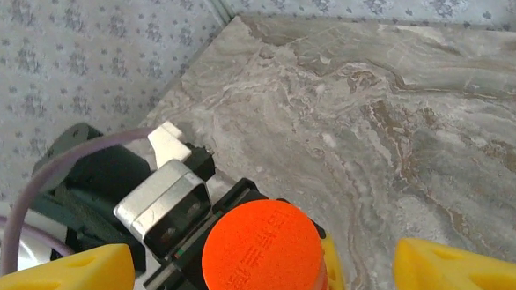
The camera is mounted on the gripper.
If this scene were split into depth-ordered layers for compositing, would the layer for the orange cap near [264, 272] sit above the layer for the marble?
yes
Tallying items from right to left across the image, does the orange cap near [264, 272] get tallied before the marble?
no
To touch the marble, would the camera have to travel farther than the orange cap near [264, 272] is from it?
yes
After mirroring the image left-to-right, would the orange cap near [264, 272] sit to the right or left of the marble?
right
